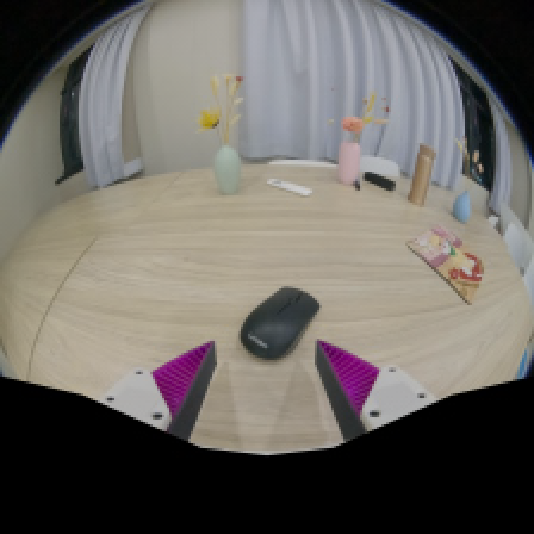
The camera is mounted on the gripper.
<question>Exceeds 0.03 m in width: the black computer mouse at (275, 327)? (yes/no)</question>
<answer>yes</answer>
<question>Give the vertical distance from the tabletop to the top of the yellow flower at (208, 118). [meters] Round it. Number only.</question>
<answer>0.23</answer>
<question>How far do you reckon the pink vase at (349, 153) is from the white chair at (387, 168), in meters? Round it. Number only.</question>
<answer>0.80</answer>
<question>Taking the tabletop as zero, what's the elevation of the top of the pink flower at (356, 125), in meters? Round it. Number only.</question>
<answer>0.23</answer>
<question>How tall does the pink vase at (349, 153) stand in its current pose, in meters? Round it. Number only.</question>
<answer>0.14</answer>
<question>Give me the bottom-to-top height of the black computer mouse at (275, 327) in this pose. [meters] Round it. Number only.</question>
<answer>0.03</answer>
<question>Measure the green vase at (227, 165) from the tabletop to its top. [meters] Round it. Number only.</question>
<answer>0.13</answer>
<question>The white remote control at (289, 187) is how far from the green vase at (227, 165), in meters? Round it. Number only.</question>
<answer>0.18</answer>
